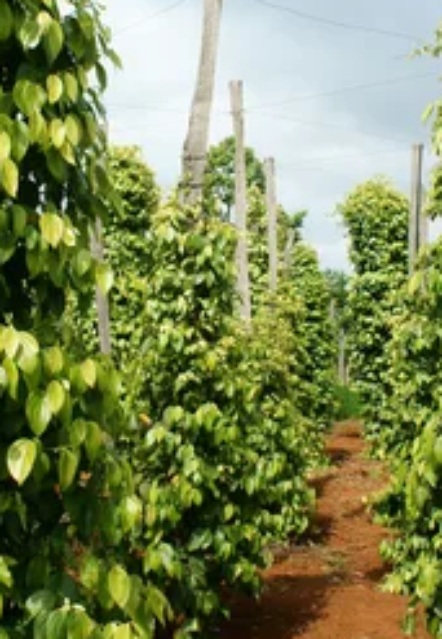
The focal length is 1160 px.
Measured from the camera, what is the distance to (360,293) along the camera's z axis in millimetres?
21844

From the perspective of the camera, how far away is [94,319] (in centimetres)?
1460

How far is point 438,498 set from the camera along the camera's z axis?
518 centimetres

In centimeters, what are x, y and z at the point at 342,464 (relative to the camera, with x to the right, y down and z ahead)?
(192, 228, 1905)

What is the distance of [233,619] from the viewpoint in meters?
8.76

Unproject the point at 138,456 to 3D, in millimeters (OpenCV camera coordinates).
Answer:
(-531, 863, 7437)

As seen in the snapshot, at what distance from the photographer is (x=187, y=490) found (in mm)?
7139

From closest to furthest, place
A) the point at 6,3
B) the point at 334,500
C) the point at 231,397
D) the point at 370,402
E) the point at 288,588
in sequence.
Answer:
1. the point at 6,3
2. the point at 231,397
3. the point at 288,588
4. the point at 334,500
5. the point at 370,402

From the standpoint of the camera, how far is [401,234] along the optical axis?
22517 mm

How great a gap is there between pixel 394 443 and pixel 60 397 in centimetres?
839

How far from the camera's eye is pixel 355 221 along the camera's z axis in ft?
74.4

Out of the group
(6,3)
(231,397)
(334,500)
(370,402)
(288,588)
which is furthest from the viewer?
(370,402)

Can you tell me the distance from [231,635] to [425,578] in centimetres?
361

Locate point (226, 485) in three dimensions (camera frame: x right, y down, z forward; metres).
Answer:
(0.02, 1.04, 7.51)

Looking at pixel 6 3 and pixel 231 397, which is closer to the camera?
pixel 6 3

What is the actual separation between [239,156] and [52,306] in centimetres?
1340

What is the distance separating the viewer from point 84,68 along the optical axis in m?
3.50

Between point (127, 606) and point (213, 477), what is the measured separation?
3797 mm

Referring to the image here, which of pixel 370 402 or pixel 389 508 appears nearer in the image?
pixel 389 508

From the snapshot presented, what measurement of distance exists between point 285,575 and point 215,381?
365 centimetres

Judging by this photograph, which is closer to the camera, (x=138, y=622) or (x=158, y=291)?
(x=138, y=622)

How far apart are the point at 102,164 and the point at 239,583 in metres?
4.63

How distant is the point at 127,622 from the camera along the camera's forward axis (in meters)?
3.47
